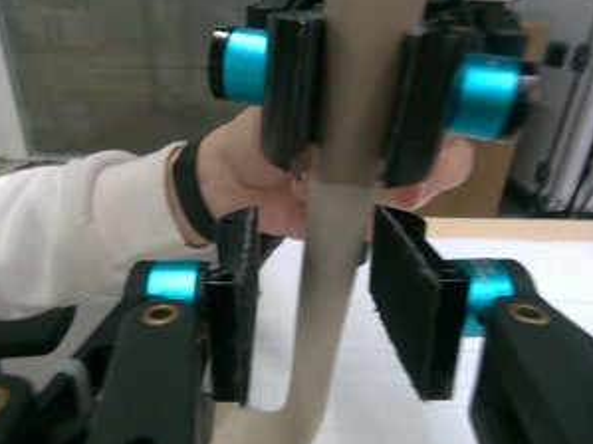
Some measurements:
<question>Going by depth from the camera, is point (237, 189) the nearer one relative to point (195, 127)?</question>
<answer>yes</answer>
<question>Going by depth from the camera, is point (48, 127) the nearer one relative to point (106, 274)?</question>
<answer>no</answer>
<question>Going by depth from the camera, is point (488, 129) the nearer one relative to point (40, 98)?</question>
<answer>yes</answer>
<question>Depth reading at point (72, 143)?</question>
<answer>~260cm</answer>
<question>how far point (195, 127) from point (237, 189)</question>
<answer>~249cm</answer>
